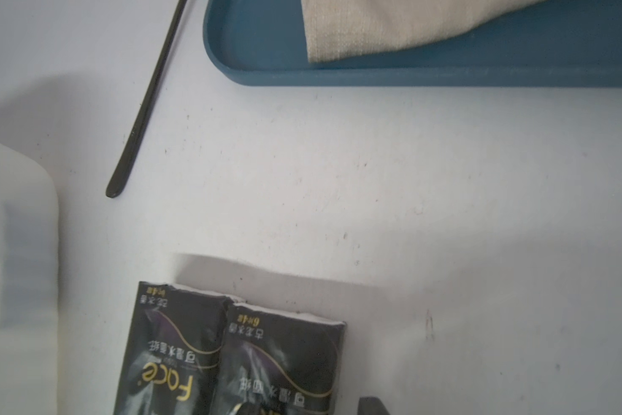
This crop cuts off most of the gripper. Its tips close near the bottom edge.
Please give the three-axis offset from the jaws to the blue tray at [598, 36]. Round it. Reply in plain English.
4 inches right, 4 inches up and 2 inches forward to reach the blue tray at [598, 36].
